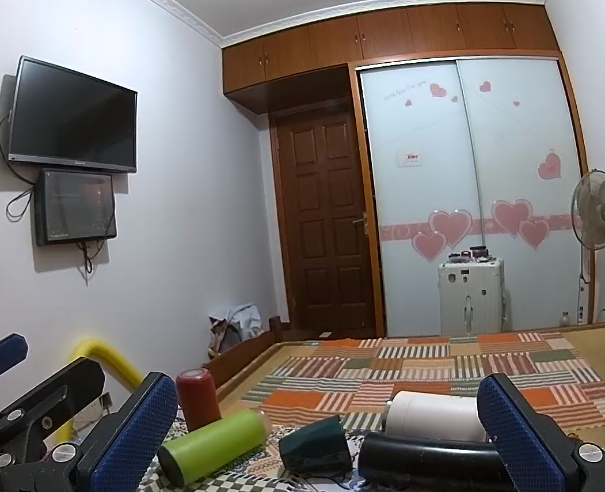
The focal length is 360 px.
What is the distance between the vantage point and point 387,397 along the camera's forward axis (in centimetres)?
94.3

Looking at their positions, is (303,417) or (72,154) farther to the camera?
(72,154)

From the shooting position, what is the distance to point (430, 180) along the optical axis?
2154 mm

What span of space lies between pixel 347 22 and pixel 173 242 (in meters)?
1.936

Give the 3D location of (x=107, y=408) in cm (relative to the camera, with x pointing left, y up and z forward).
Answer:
(87.0, -68.2, 127.5)

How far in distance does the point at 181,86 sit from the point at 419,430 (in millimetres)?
2296

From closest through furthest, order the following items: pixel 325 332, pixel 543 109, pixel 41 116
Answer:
1. pixel 41 116
2. pixel 543 109
3. pixel 325 332

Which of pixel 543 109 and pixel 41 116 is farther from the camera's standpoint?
pixel 543 109

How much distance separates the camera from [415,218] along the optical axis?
7.207 feet

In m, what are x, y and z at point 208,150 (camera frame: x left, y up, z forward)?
(0.652, 0.666, 2.342)

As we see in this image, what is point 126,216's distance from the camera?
5.191ft

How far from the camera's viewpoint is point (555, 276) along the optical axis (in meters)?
1.854

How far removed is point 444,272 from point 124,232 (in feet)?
5.424

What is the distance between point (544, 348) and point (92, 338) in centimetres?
179.4

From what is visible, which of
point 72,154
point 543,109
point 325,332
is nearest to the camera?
point 72,154

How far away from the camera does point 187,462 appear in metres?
0.371

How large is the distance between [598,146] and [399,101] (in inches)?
52.93

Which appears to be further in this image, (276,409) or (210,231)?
(210,231)

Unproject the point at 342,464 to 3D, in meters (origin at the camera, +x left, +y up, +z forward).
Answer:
(-0.046, -0.270, 0.381)

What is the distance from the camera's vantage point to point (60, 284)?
3.850 ft

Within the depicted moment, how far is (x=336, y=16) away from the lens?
2229 mm

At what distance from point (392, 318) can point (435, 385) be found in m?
1.324

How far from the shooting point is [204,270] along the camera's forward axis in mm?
2176
